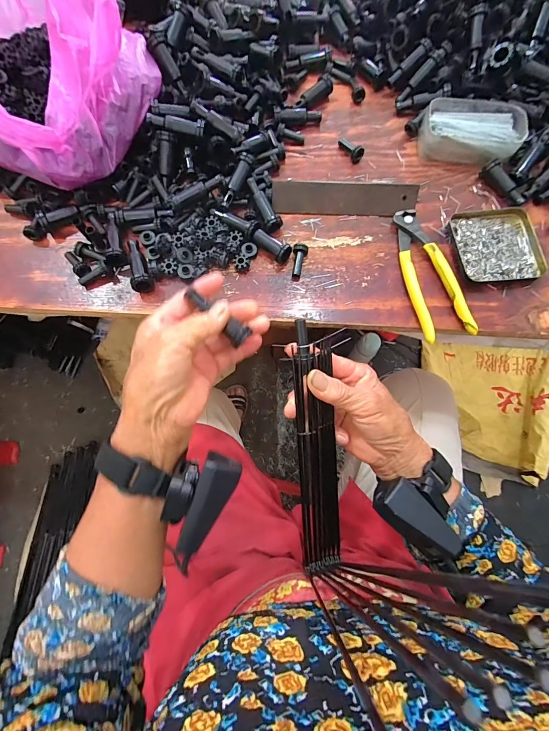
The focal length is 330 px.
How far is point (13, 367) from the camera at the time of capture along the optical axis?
3.620 feet

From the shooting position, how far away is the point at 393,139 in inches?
17.60

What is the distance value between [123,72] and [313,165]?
0.244 meters

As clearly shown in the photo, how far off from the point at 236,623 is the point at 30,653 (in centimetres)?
13.5

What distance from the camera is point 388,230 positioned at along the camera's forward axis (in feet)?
1.339

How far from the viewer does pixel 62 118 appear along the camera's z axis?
1.079 feet

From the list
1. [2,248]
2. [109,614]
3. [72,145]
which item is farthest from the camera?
[2,248]

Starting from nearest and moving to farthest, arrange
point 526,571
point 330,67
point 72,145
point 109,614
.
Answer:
point 109,614
point 526,571
point 72,145
point 330,67

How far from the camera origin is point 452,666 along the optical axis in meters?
0.210

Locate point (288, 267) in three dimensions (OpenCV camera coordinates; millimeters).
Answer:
(16, -117, 394)

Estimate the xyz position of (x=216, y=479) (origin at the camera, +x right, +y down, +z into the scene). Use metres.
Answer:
(-0.042, 0.082, 0.237)

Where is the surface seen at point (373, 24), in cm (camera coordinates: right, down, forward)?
(14.2, -48.9, 47.2)

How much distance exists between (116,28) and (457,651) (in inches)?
24.04

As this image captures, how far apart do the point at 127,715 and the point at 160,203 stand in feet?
1.549

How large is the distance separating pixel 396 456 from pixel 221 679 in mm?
206

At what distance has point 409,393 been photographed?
518 millimetres

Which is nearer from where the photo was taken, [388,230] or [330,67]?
[388,230]

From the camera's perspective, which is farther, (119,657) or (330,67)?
(330,67)

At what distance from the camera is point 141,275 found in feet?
1.200

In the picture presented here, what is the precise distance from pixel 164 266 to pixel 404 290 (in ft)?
0.914

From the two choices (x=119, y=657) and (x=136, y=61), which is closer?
(x=119, y=657)

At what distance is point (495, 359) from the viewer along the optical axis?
1.076 meters

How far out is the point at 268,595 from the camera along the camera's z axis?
1.011ft
